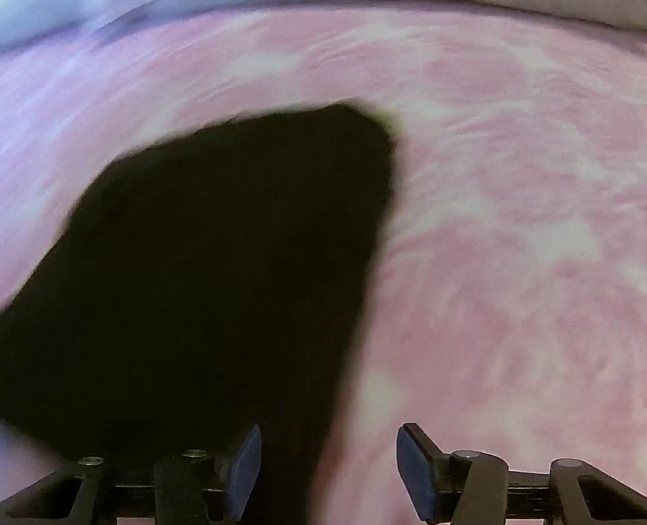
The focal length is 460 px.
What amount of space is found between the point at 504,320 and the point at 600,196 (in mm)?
151

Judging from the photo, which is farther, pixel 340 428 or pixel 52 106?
pixel 52 106

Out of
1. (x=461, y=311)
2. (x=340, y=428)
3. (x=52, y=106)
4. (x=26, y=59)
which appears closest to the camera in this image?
(x=340, y=428)

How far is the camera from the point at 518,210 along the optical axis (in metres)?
0.305

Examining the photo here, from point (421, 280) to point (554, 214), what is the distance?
0.117 meters

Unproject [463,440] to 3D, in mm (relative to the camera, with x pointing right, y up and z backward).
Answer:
(68, -85, -204)

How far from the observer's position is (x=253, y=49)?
48.0cm

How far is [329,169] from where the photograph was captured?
32.0cm

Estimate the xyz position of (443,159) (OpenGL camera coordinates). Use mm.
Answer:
(92, 81, -345)

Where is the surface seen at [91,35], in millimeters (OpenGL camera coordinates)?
(-365, 374, -609)

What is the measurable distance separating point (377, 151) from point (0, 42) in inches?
30.69

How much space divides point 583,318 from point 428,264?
103mm

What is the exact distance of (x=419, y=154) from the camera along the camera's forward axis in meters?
0.351

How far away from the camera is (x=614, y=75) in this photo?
407mm

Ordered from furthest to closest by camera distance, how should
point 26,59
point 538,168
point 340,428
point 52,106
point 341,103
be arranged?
1. point 26,59
2. point 52,106
3. point 341,103
4. point 538,168
5. point 340,428

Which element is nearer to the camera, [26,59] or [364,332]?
[364,332]

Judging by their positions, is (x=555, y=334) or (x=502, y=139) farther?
(x=502, y=139)

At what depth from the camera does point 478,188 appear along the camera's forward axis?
1.059 ft

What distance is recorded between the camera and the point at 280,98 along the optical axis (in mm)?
417

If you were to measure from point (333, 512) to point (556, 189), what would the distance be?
0.897 ft

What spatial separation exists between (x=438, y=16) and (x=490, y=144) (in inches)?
9.58

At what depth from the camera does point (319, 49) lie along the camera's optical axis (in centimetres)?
46.3

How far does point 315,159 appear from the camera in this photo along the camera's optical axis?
327 millimetres
